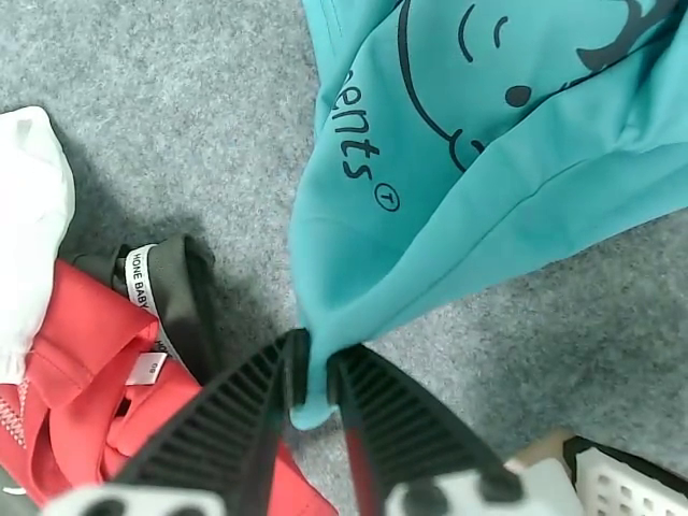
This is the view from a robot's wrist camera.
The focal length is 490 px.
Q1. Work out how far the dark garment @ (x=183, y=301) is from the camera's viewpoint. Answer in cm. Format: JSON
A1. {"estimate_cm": 19.5}

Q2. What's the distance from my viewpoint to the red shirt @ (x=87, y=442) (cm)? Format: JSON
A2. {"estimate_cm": 17.4}

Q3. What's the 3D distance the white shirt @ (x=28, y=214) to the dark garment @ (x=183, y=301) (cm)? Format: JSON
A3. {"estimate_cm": 7.0}

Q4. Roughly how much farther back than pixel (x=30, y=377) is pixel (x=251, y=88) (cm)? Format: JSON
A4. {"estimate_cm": 3.6}

